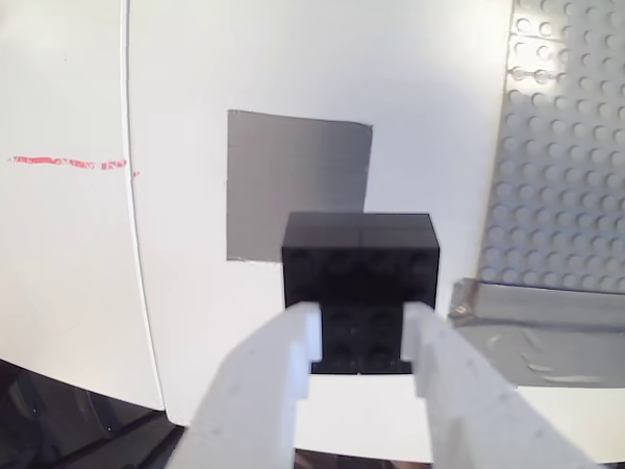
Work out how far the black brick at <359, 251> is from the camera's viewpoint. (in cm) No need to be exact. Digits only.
12
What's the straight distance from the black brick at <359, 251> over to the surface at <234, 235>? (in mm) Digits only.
107
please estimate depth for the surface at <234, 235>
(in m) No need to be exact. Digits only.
0.22
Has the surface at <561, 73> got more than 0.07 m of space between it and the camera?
Yes.
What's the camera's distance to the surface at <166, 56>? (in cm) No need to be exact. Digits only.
19
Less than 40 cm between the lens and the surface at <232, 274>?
Yes.
